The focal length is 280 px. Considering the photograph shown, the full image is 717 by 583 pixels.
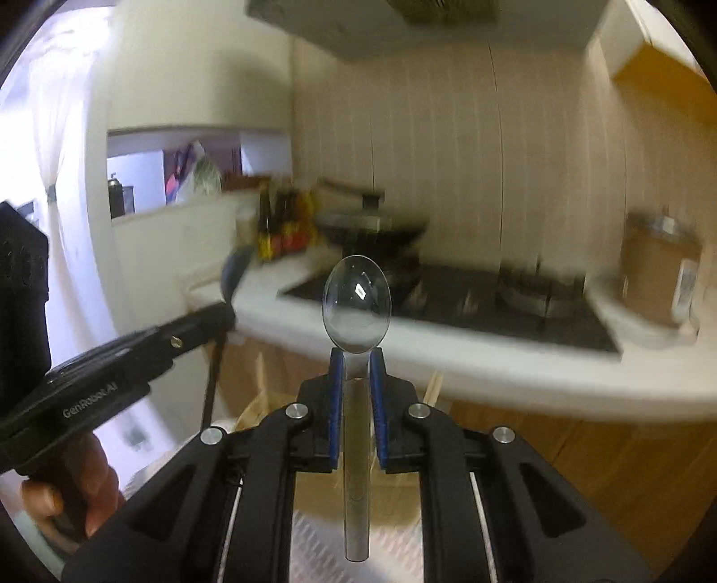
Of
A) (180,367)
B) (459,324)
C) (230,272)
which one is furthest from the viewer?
(180,367)

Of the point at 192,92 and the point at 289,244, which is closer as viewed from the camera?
the point at 192,92

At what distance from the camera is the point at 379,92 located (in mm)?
789

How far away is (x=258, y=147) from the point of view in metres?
1.078

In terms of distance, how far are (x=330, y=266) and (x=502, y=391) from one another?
0.605 metres

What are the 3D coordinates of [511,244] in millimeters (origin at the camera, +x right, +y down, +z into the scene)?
(492, -150, 775)

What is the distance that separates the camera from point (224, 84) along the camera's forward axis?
65.2 centimetres

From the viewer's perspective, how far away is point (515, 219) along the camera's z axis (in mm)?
744

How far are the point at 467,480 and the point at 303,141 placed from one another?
3.882 ft

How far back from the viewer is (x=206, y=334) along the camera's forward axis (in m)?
0.124

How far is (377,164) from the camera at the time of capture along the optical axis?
0.901m

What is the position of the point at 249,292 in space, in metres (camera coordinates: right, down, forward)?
(-0.271, 0.002, 0.655)

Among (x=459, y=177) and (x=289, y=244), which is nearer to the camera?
(x=459, y=177)

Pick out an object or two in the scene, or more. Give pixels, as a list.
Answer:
- clear spoon (357, 305)

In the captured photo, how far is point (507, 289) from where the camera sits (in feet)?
1.829

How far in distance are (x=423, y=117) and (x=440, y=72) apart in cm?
18.2

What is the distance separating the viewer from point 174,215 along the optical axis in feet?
2.127

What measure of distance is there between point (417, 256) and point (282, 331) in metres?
0.371
